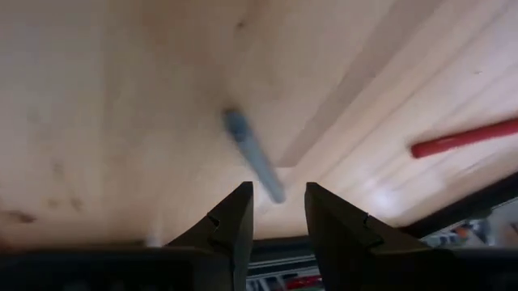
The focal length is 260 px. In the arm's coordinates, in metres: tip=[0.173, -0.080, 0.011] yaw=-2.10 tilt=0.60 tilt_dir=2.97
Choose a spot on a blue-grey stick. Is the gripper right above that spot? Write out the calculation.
Blue-grey stick: at (255, 158)
Spot straight below the gripper: (267, 148)
Offset right in the picture ≈ -0.006 m
Offset up in the picture ≈ -0.005 m
Picture right, in the arm's axes = (cos(yaw), sin(yaw)) = (cos(-2.10), sin(-2.10)) = (-0.505, -0.863)
Picture up, in the arm's axes = (-sin(yaw), cos(yaw)) = (0.863, -0.505)
Move = offset right × picture right + offset up × picture up = -0.006 × (-0.505, -0.863) + (-0.005) × (0.863, -0.505) = (-0.001, 0.008) m
Target = tip + move = (0.173, -0.080) + (-0.001, 0.008) = (0.172, -0.072) m
Length of the move = √((-0.001)² + 0.008²) = 0.008 m
Lined up (within 0.02 m)? 0.008 < 0.02, so yes
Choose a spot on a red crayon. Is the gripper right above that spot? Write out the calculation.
Red crayon: at (463, 137)
Spot straight below the gripper: (267, 148)
Offset right in the picture ≈ 0.120 m
Offset up in the picture ≈ -0.021 m (measured in the arm's xy plane; from this camera angle, the point appears above the landing spot)
Picture right, in the arm's axes = (cos(yaw), sin(yaw)) = (cos(-2.10), sin(-2.10)) = (-0.505, -0.863)
Picture up, in the arm's axes = (-sin(yaw), cos(yaw)) = (0.863, -0.505)
Move = offset right × picture right + offset up × picture up = 0.120 × (-0.505, -0.863) + (-0.021) × (0.863, -0.505) = (-0.079, -0.093) m
Target = tip + move = (0.173, -0.080) + (-0.079, -0.093) = (0.094, -0.173) m
Length of the move = √((-0.079)² + (-0.093)²) = 0.122 m
Lined up (within 0.02 m)? 0.122 ≥ 0.02, so no
